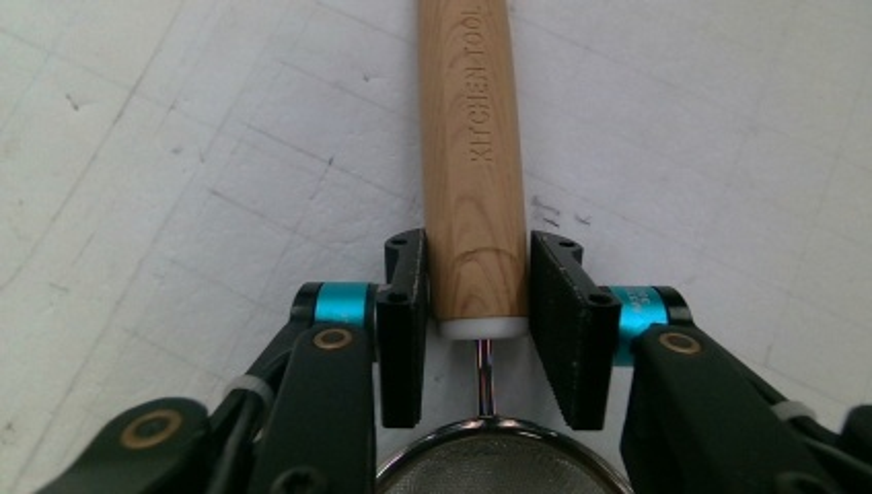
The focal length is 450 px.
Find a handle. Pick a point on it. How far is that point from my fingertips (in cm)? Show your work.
Where the fingertips would meet: pixel (474, 276), depth: about 11.4 cm
Handle: pixel (474, 155), depth: about 8.9 cm
Ahead = object depth - fingertip depth = 8.9 - 11.4 = -2.5 cm
Right of the fingertips: about -0.2 cm
Down from the fingertips: about -2.6 cm
Total distance = sqrt(ahead^2 + right^2 + down^2) = sqrt((-2.5)^2 + (-0.2)^2 + (-2.6)^2) = 3.6 cm
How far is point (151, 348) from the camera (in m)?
0.109
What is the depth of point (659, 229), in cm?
11.5
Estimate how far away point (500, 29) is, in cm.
9.5
